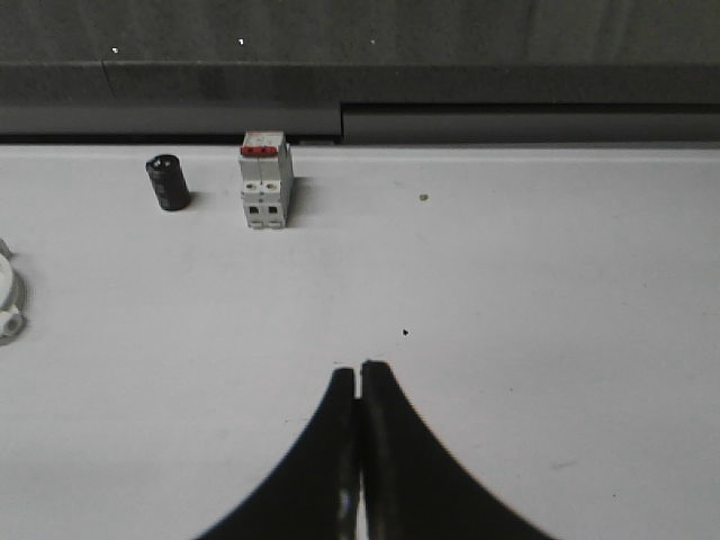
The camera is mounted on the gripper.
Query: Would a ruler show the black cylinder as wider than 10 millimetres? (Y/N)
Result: Y.
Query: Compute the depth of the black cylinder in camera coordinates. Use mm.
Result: 502 millimetres.
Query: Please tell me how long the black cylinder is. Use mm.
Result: 52 millimetres.
